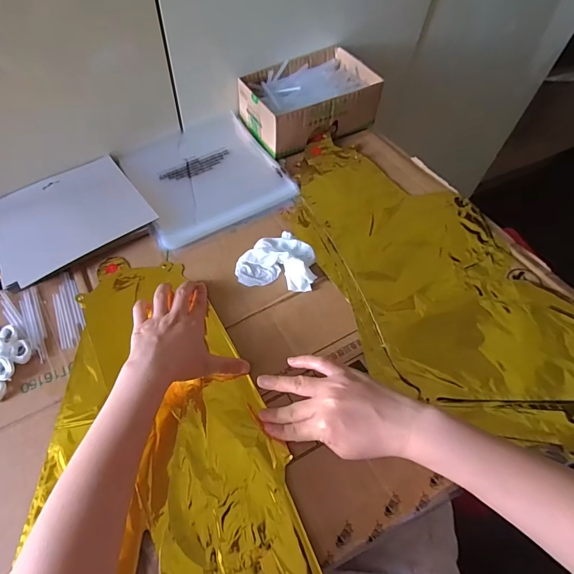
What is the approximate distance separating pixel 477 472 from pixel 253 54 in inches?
26.54

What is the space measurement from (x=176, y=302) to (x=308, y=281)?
0.159 m

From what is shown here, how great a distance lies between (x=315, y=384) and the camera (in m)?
0.369

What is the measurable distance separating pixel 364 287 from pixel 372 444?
19.9 cm

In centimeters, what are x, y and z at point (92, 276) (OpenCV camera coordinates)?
(-25.4, -1.3, 46.6)

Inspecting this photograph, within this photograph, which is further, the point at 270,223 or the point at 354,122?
the point at 354,122

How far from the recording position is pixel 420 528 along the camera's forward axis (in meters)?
0.465

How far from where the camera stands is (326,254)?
1.665 ft

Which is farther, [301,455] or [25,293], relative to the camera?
[25,293]

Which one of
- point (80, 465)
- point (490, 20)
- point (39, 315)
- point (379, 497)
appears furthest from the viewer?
point (490, 20)

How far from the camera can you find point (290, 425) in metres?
0.372

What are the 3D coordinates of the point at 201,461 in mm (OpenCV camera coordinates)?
(-85, 171, 360)

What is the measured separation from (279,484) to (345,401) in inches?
4.06

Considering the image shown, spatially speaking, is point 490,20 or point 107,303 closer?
point 107,303

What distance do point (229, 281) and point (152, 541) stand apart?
286 mm

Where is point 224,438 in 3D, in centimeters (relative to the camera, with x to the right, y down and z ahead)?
(-6.5, 15.2, 37.3)

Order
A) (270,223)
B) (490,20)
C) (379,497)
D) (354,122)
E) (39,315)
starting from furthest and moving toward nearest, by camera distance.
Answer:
(490,20), (354,122), (270,223), (39,315), (379,497)

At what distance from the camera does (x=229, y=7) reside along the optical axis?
2.083ft

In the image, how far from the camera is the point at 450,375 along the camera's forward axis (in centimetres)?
42.9

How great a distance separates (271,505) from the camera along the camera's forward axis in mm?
345

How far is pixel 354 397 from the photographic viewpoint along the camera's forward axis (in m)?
0.349

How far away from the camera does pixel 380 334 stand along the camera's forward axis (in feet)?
1.475

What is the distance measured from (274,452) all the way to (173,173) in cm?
42.4
